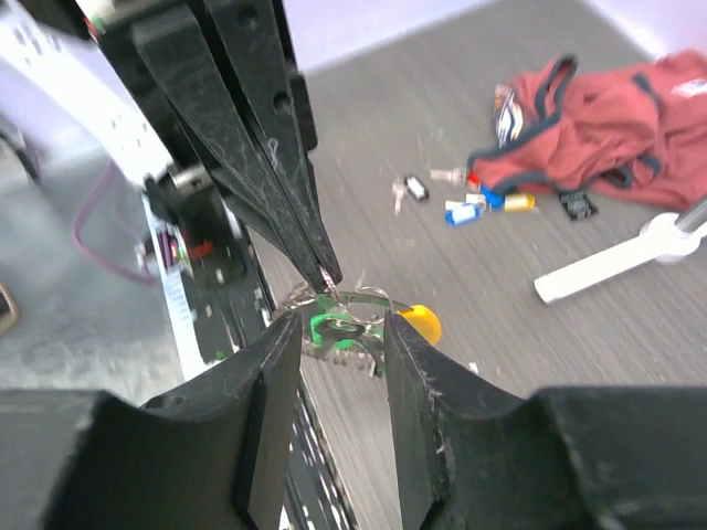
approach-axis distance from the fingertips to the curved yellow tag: 4.4 centimetres.
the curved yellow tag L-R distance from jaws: 4.1 centimetres right.
